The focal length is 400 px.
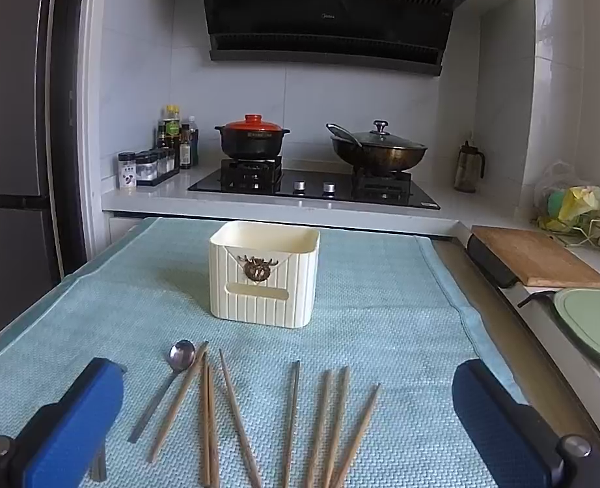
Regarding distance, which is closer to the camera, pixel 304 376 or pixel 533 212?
pixel 304 376

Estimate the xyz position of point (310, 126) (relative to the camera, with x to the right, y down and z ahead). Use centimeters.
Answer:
(4.2, -47.0, 156.1)

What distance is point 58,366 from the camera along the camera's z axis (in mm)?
457

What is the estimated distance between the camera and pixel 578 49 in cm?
91.4

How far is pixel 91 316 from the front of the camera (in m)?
0.588

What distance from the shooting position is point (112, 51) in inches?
40.10

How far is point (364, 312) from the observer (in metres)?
0.668

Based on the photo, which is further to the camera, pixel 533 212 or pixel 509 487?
pixel 533 212

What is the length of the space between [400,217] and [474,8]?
957mm

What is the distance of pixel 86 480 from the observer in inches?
11.90

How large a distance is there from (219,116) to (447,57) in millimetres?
970

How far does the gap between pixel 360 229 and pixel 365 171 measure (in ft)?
0.948

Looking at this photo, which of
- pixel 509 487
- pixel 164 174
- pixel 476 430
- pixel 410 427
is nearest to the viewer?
pixel 509 487

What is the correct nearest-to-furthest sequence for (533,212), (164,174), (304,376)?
(304,376) → (533,212) → (164,174)

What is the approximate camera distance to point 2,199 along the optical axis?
3.481 ft

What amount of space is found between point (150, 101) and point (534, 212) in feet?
4.552

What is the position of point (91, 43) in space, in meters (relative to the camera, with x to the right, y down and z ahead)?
(-0.569, -0.553, 0.891)

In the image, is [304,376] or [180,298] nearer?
[304,376]

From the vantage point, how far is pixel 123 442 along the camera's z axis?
36.0 cm

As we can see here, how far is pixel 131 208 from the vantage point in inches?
43.32

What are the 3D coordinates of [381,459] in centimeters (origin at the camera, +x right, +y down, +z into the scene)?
(8.7, 22.6, 37.4)

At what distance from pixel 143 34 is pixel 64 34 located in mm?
383

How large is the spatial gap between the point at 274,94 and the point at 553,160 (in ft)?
3.506
